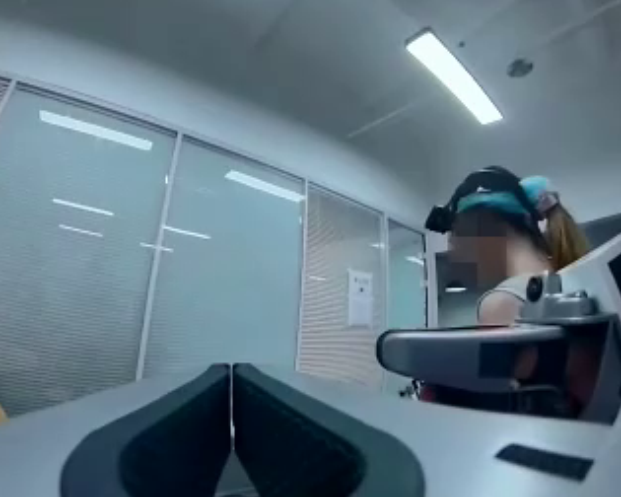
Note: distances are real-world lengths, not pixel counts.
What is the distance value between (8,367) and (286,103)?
2.715 m

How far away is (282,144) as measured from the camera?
91.59 inches

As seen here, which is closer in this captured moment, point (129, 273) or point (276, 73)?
point (129, 273)

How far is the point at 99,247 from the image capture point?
1.300 metres

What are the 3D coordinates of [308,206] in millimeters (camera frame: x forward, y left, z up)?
(2390, 11, 338)

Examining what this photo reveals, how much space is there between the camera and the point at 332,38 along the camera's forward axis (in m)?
2.289

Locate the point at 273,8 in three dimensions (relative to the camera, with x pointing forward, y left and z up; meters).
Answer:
(1.975, 0.202, 1.924)

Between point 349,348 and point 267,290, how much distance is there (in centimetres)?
94.8

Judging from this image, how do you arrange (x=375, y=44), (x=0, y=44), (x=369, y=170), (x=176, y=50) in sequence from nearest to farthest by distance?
1. (x=0, y=44)
2. (x=176, y=50)
3. (x=375, y=44)
4. (x=369, y=170)

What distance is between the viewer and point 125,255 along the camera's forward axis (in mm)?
1393

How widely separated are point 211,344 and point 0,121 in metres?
1.790

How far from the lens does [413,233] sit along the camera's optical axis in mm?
3516

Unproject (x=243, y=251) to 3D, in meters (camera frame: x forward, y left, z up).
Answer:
(1.909, 0.433, -0.022)

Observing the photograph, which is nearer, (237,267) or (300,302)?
(237,267)

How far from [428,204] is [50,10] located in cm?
438.0

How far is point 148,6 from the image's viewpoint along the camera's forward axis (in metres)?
1.625

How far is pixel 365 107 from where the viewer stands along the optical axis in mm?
3073

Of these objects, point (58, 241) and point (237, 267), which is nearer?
point (58, 241)

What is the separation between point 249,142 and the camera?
209.7cm

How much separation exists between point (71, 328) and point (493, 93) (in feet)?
13.803

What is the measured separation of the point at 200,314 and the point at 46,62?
6.085 ft

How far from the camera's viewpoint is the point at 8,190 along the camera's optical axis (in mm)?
985

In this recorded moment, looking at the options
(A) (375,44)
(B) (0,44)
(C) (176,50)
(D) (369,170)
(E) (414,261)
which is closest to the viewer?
(B) (0,44)
